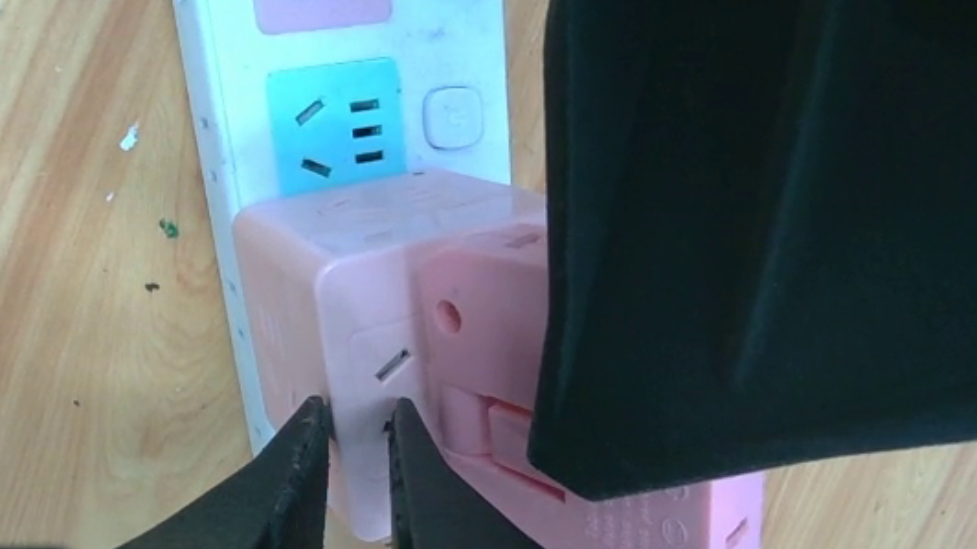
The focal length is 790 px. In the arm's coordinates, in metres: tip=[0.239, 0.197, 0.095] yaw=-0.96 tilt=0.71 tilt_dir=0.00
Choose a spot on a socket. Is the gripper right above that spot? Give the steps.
Socket: at (335, 103)
Spot straight below the gripper: (250, 313)
Gap right in the image ≈ 0.018 m
Gap up in the image ≈ 0.055 m
Image right, in the arm's axes = (cos(yaw), sin(yaw)) = (cos(-0.96), sin(-0.96)) = (0.574, -0.819)
Image up, in the arm's axes = (-sin(yaw), cos(yaw)) = (0.819, 0.574)
Move = gap right × image right + gap up × image up = 0.018 × (0.574, -0.819) + 0.055 × (0.819, 0.574) = (0.055, 0.017) m
Goal = tip + move = (0.239, 0.197) + (0.055, 0.017) = (0.294, 0.214) m
Length of the move = √(0.055² + 0.017²) = 0.058 m
Lined up (within 0.02 m)? 0.058 ≥ 0.02, so no
